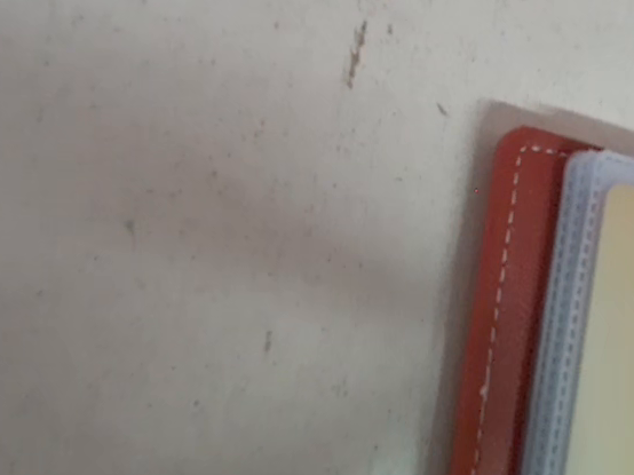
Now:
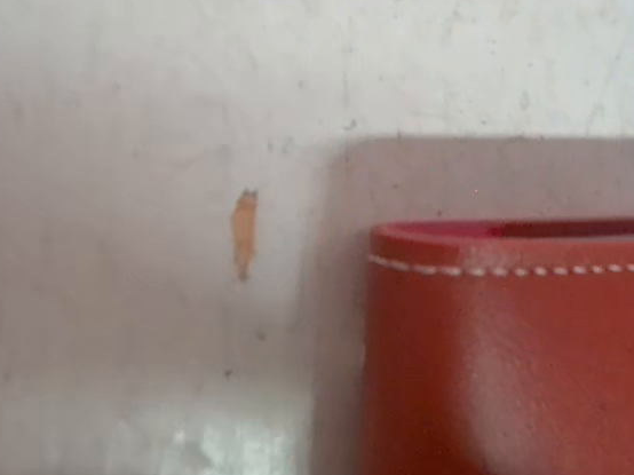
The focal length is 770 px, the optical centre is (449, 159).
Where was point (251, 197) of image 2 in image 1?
out of view
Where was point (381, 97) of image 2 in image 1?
out of view
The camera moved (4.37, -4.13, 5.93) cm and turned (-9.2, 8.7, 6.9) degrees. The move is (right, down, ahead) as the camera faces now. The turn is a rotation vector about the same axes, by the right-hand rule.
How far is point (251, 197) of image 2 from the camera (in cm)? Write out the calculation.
Same point in image 1: out of view, so can't triangulate
Estimated depth ~ 9.1 cm
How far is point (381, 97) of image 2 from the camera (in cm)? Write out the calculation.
Same point in image 1: out of view, so can't triangulate
Estimated depth ~ 10.0 cm
